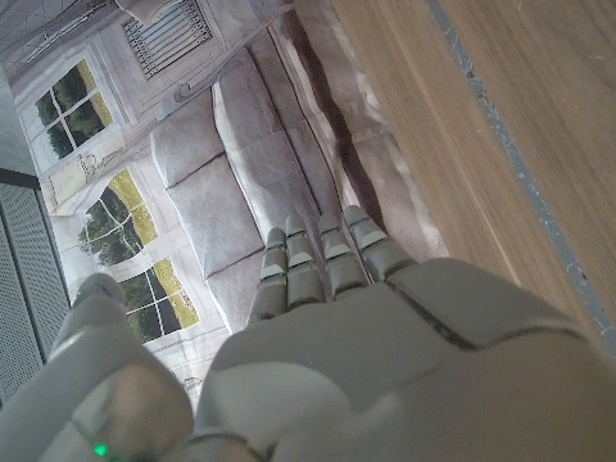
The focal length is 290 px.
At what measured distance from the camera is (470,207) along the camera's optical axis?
415 millimetres

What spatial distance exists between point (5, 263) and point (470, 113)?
1728mm

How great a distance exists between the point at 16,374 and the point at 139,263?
985 millimetres

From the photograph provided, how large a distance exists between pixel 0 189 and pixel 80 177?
1.045 metres

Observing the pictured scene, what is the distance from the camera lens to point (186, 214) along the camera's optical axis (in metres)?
0.560

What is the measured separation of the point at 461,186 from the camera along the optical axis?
1.357 ft

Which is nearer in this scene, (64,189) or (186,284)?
(186,284)

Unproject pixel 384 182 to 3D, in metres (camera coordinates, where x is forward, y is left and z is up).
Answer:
(0.566, -0.141, 0.083)

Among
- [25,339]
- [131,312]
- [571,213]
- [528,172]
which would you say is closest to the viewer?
[571,213]

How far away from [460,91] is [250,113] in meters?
0.355

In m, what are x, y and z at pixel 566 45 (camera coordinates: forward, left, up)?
(0.214, -0.168, 0.112)

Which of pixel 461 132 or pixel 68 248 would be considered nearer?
pixel 461 132

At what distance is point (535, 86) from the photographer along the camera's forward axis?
24.7 cm

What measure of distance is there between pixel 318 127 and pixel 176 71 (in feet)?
1.256

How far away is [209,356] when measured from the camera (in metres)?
0.577

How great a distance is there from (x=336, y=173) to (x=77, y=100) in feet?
2.207

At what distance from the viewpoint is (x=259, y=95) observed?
55.3cm

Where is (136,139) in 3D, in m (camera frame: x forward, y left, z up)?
(0.650, 0.415, 0.204)

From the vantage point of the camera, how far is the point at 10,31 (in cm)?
70.3

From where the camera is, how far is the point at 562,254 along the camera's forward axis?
0.293 m

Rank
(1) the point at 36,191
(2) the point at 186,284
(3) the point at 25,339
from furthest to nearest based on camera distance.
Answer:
(1) the point at 36,191
(3) the point at 25,339
(2) the point at 186,284

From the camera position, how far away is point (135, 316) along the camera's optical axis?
0.624 meters

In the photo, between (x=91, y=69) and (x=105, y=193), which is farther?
(x=91, y=69)
